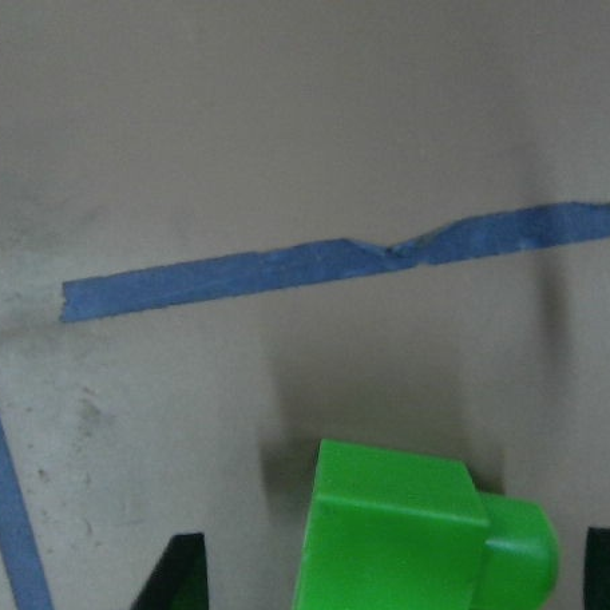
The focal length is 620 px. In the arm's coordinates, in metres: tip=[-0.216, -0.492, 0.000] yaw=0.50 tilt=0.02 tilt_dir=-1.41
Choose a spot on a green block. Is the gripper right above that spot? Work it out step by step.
Green block: pixel (416, 558)
Going straight down, the gripper lands at: (392, 545)
Gap right in the image ≈ 0.003 m
Gap up in the image ≈ 0.010 m, after correcting for the viewing angle (in raw pixels, the point is below the landing spot)
Image right, in the arm's axes = (cos(yaw), sin(yaw)) = (cos(0.50), sin(0.50)) = (0.878, 0.479)
Image up, in the arm's axes = (-sin(yaw), cos(yaw)) = (-0.479, 0.878)
Move = gap right · image right + gap up · image up = 0.003 · (0.878, 0.479) + 0.010 · (-0.479, 0.878) = (-0.002, 0.010) m
Target = tip + move = (-0.216, -0.492) + (-0.002, 0.010) = (-0.218, -0.482) m
Length of the move = √((-0.002)² + 0.010²) = 0.010 m
Lined up (within 0.02 m)? 0.010 < 0.02, so yes
